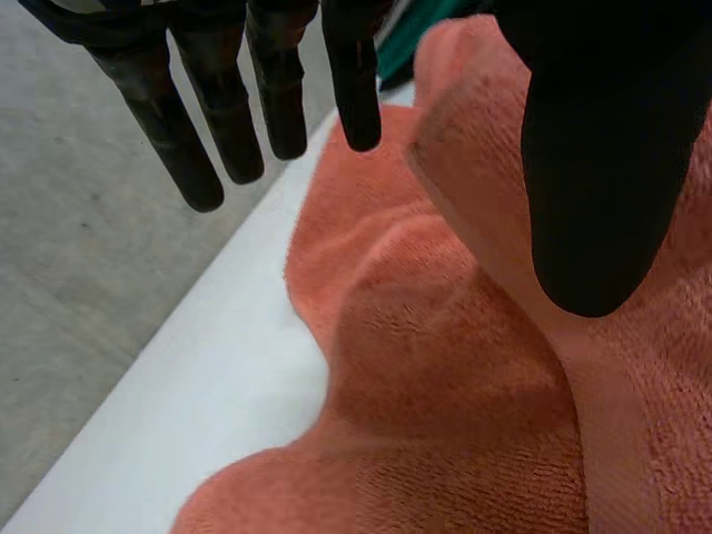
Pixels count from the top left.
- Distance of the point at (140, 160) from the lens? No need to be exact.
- 60 cm.
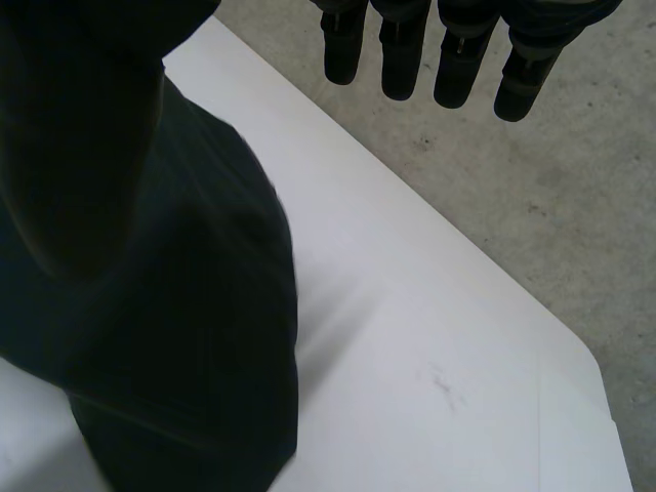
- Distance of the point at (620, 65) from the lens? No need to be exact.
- 54 cm.
